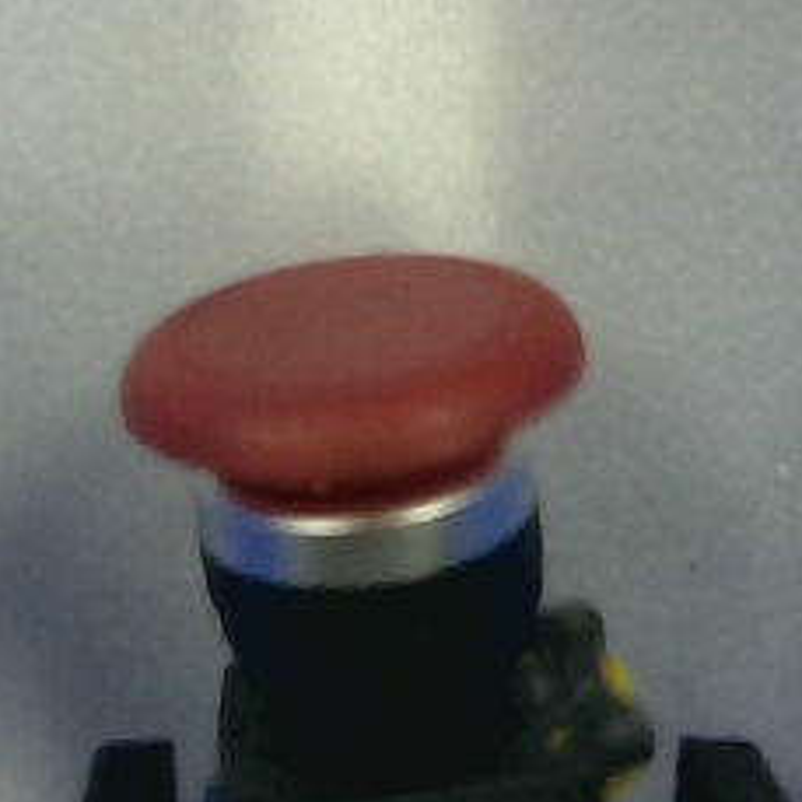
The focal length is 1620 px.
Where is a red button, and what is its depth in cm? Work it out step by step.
Pixel: (334, 386)
Opposite edges: (123, 397), (581, 368)
Size in pixels = √((581 - 123)² + (397 - 368)²) = 459 px
True size ≈ 4.0 cm
Distance = focal length · true size / size in pixels = 1620 · 4.0 / 459 = 14.1 cm
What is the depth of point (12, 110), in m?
0.154
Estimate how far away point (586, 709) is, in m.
0.141
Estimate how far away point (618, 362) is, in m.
0.161
